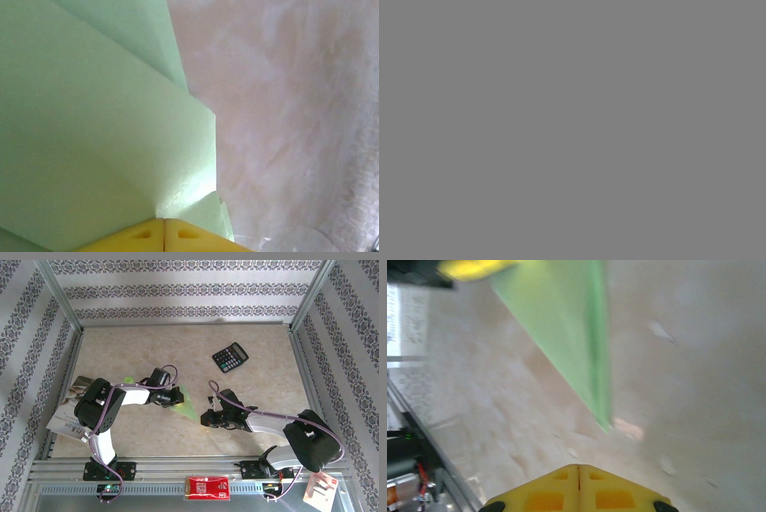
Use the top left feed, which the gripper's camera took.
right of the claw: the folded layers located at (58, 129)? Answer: no
